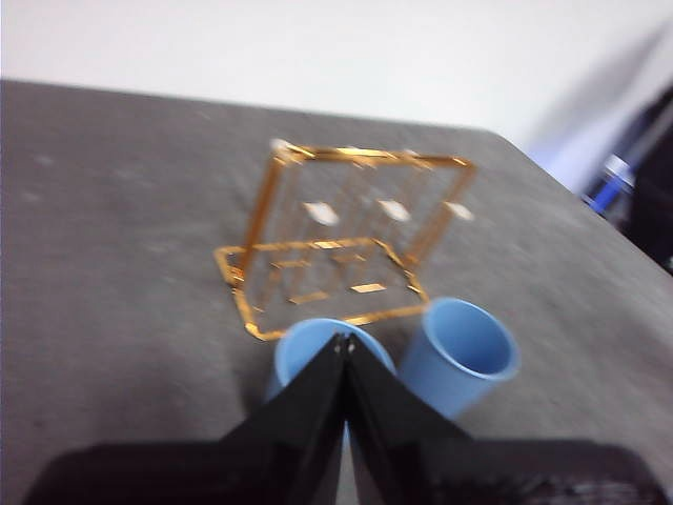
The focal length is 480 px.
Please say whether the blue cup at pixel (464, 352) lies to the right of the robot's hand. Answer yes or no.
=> yes
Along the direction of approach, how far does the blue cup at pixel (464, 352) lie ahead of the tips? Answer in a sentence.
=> In the gripper's forward direction, the gap from the tips to the blue cup at pixel (464, 352) measures 265 mm.
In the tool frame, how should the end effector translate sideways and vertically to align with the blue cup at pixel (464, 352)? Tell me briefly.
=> Go 110 mm to the right and 168 mm down.
